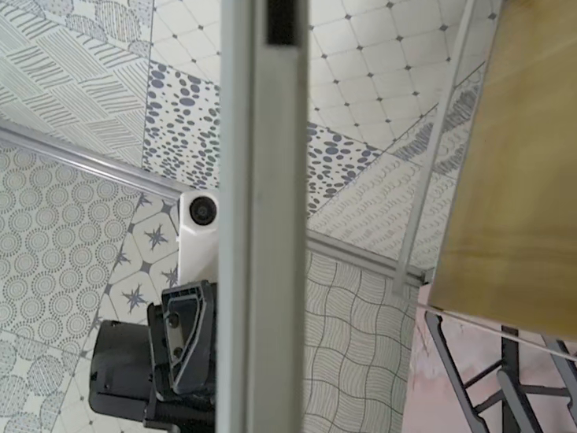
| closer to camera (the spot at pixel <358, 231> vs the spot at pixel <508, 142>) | spot at pixel <508, 142> |
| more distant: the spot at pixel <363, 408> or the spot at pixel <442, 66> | spot at pixel <363, 408> |
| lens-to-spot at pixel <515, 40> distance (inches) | 13.2 |
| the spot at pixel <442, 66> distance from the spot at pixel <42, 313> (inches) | 30.4 |
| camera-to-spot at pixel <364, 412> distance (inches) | 41.6 |
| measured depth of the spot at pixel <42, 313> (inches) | 36.6 |
